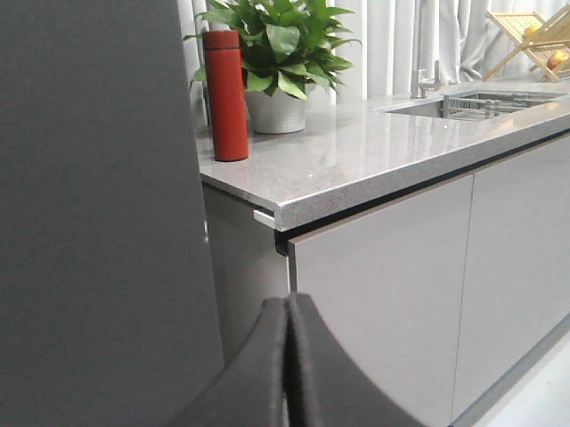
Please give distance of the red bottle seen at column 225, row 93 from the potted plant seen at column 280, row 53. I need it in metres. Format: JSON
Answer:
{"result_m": 0.238}
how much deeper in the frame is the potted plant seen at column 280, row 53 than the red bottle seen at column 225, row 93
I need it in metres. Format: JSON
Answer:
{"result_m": 0.168}
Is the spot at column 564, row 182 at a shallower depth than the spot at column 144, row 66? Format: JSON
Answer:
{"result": false}
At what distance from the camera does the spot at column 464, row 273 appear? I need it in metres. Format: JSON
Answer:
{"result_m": 1.004}
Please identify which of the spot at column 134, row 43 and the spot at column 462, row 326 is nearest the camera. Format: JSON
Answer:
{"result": "spot at column 134, row 43"}
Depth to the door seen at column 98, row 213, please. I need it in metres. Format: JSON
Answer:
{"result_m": 0.400}
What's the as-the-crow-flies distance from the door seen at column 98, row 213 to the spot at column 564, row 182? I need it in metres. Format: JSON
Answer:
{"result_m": 1.292}
